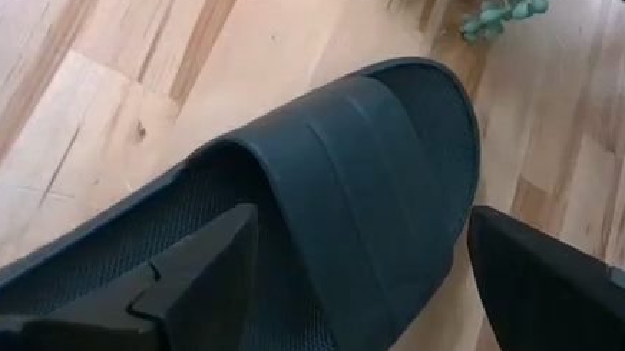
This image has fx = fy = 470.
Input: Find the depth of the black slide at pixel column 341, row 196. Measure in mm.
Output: That's 154 millimetres.
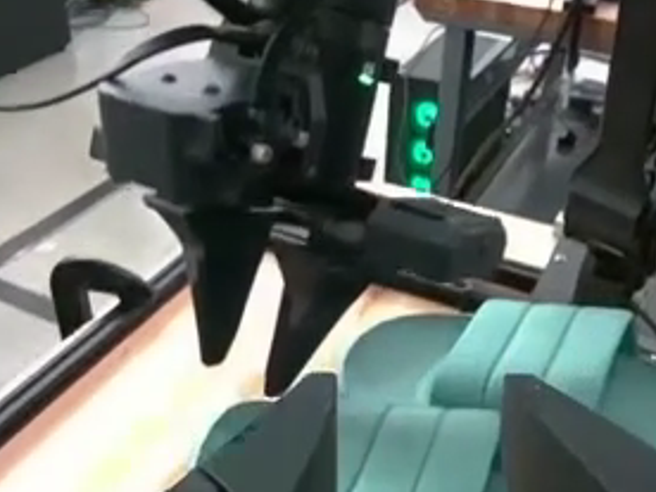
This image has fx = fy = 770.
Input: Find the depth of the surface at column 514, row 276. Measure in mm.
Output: That's 731 millimetres.
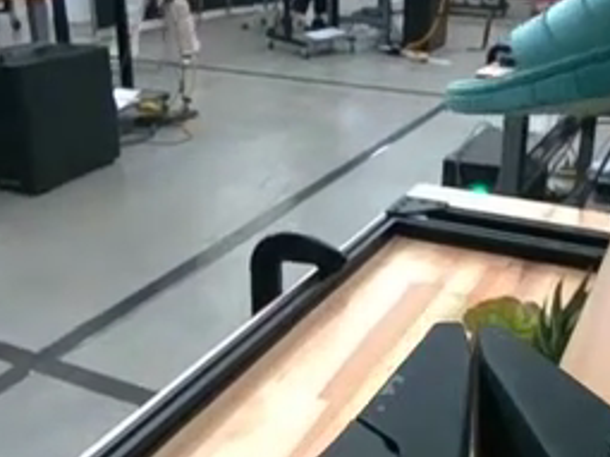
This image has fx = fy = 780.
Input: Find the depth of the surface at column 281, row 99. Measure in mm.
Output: That's 5214 millimetres.
